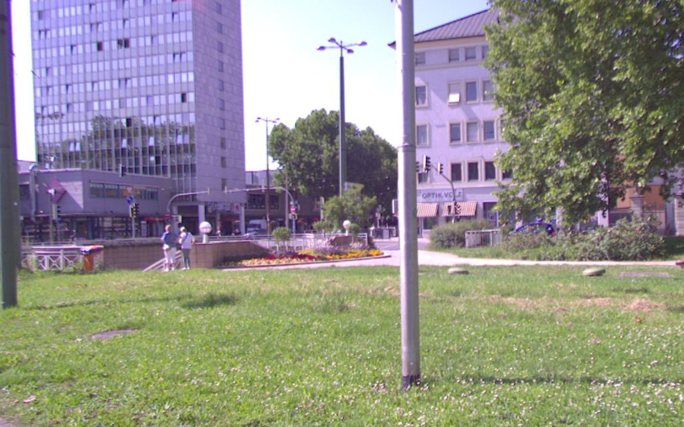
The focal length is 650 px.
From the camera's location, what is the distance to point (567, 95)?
24.1 meters

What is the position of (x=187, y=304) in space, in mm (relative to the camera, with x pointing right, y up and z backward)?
(-2251, -1306, -10034)

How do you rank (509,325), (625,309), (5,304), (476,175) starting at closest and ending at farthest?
(509,325)
(625,309)
(5,304)
(476,175)

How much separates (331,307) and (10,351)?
3.56 metres

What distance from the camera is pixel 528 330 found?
659 centimetres

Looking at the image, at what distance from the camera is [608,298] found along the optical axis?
8729 mm

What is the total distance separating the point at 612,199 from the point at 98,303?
23.2 meters

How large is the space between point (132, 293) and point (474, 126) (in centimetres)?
5223

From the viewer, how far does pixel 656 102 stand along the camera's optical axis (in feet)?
77.6

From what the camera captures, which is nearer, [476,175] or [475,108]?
[475,108]

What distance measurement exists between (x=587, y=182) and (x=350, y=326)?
2014 centimetres

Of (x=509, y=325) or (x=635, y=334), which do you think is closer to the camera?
(x=635, y=334)

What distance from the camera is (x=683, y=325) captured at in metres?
6.47

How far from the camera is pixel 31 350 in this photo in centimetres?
766

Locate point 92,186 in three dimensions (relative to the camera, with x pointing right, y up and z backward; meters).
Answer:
(-29.24, 3.11, -82.41)

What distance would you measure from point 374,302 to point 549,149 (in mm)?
19311

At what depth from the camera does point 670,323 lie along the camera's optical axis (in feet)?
21.7

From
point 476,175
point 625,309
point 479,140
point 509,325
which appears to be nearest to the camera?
point 509,325

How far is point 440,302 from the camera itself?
8.58m

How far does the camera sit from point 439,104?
61.9 meters

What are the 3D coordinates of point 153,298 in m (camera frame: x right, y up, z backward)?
(-2.95, -1.33, -10.86)

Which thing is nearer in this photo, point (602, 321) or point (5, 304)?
point (602, 321)

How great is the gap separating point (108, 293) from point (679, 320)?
374 inches
